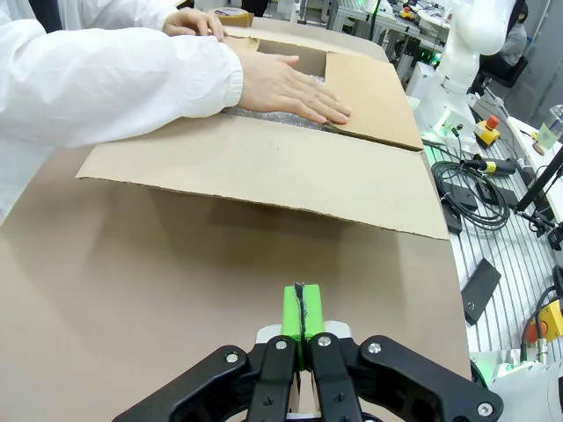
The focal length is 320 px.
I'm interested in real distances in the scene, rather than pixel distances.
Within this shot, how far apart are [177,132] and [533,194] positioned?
27.18 inches

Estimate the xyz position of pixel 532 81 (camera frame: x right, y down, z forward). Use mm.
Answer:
(3033, -1612, 2711)

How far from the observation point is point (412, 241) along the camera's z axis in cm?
39.2

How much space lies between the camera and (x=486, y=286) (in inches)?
20.56

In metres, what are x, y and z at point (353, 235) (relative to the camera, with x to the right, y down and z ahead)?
(0.089, 0.024, 0.384)

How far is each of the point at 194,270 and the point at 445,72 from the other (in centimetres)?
81.1

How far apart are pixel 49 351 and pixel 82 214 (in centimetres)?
16.9

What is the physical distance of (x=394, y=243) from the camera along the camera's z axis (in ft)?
1.266

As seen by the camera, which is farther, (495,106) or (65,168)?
(495,106)

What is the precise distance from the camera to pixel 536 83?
2.628m

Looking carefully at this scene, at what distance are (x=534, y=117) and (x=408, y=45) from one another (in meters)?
2.025

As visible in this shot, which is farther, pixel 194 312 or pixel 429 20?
pixel 429 20

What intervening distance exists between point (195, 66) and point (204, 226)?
17.6 centimetres

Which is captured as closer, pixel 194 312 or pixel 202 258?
pixel 194 312

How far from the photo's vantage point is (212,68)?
0.908 feet

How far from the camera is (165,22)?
0.467 metres

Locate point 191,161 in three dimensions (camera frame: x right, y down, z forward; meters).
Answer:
(-0.077, -0.047, 0.266)

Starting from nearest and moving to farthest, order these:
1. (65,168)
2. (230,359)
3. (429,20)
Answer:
(230,359) → (65,168) → (429,20)

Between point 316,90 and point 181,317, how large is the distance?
0.948 ft

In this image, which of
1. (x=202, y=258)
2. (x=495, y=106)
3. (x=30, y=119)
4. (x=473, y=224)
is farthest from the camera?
(x=495, y=106)

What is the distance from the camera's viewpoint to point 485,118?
2.850 meters

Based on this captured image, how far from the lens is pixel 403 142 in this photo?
1.147ft

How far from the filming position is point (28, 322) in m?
0.244
